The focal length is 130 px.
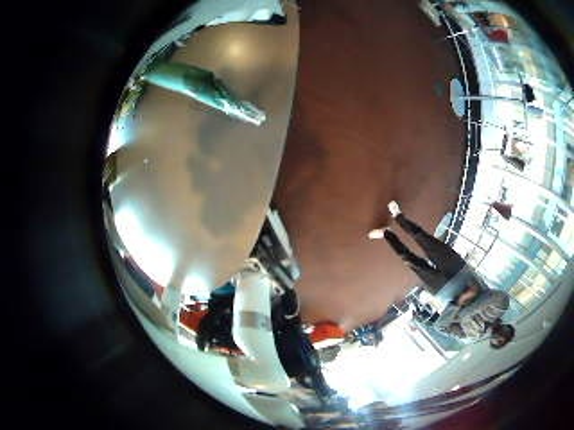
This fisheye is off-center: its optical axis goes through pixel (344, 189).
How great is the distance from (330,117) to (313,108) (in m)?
0.143

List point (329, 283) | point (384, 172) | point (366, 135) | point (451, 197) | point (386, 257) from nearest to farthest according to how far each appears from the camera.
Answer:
point (366, 135) < point (384, 172) < point (329, 283) < point (386, 257) < point (451, 197)

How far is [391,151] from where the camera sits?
1.198m

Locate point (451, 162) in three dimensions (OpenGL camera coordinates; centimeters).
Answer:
(163.1, 41.7, -170.1)

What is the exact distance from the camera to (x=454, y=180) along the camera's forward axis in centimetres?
191.6

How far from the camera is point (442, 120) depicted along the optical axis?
53.53 inches

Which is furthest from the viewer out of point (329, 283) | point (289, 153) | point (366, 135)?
point (329, 283)

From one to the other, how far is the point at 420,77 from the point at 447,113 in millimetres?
672

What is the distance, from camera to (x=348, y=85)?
2.804 ft

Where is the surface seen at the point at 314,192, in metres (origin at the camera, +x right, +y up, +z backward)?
(-0.234, -0.026, -1.033)

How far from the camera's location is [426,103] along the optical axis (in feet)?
3.857

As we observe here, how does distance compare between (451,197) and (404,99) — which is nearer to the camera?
(404,99)

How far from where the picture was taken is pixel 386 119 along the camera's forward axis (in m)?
1.067

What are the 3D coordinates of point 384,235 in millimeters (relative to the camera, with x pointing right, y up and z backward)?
(435, -506, -1388)

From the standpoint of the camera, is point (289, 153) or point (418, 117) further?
point (418, 117)

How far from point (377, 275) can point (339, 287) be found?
63.6cm

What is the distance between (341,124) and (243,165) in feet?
3.030

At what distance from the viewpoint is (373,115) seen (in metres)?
1.013

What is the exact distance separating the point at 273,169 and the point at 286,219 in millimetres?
955

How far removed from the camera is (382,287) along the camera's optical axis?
2.119 m

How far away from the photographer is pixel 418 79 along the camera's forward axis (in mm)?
1046

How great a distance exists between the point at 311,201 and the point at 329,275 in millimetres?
1003

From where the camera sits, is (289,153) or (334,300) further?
(334,300)
